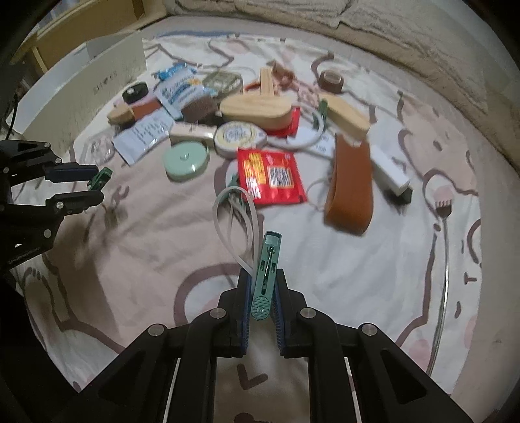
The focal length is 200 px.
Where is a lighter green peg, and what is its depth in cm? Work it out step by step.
Position in the image: (264, 276)
Edges: (258, 320), (274, 232)
Size in the image = √((274 − 258)² + (320 − 232)²) = 89 px
Actual size ≈ 4.7 cm
Distance from the camera = focal length × actual size ÷ size in the image = 200 × 4.7 ÷ 89 = 10.6 cm
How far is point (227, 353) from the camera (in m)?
0.06
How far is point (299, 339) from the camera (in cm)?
6.3
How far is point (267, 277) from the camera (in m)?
0.10
